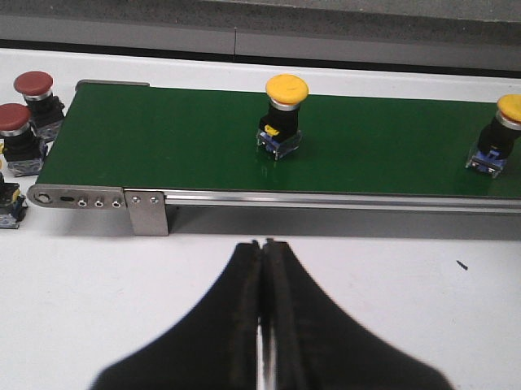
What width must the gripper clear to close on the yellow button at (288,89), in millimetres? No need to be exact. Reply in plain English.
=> 37 mm
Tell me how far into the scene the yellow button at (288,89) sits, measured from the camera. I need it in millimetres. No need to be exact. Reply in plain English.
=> I'd say 352 mm.
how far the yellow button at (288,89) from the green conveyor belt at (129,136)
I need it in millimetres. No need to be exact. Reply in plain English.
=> It comes to 164 mm.
